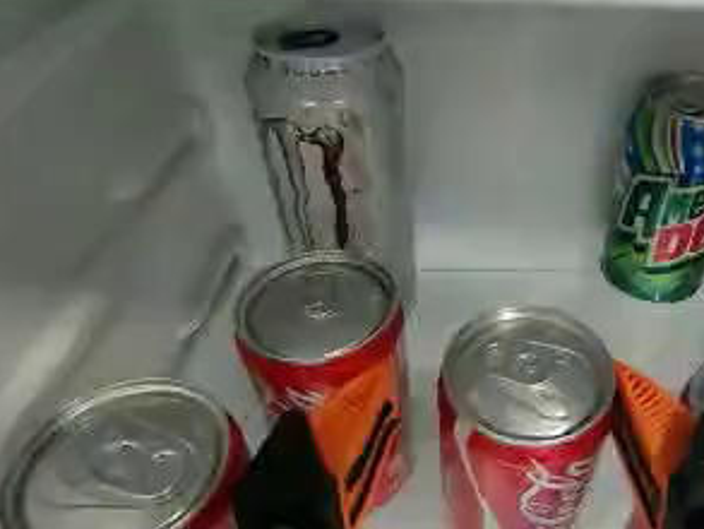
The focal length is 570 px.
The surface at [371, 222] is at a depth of 27.9 centimetres.
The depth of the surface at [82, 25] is 25.5 centimetres.
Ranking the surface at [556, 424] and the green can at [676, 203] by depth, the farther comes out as the green can at [676, 203].
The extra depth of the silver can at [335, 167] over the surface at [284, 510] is 13.3 centimetres.
